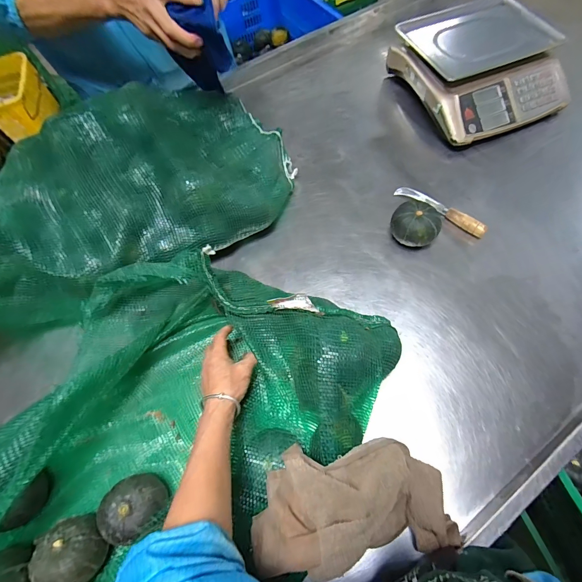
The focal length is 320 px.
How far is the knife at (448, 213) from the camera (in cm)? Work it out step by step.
Edge pixels: (398, 188), (485, 233)
Real size across the line of sight ~ 20.3 cm
Size in the image = sqrt((485 - 398)**2 + (233 - 188)**2) = 98 px
Depth = focal length * real size / size in the image = 320 * 20.3 / 98 = 66.3 cm
